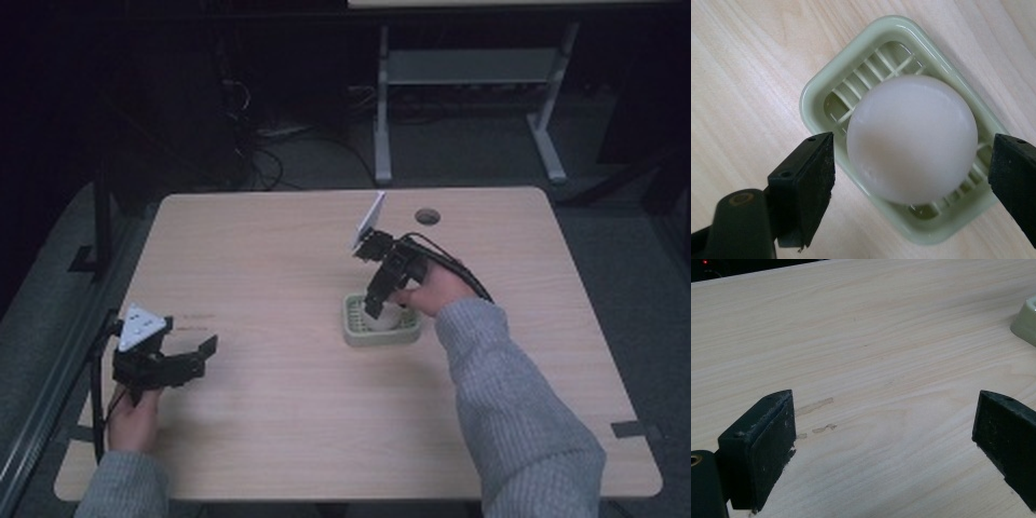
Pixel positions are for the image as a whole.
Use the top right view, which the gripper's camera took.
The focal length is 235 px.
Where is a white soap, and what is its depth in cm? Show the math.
Pixel: (911, 138)
Edge pixels: (879, 83), (944, 196)
Apparent size = sqrt((944 - 879)**2 + (196 - 83)**2) = 130 px
True size ~ 6.4 cm
Distance from the camera = focal length * true size / apparent size = 235 * 6.4 / 130 = 11.6 cm
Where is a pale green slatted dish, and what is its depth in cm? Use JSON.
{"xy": [822, 90], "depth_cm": 13.4}
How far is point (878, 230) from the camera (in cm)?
17.5
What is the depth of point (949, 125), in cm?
11.1
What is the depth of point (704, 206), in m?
0.183
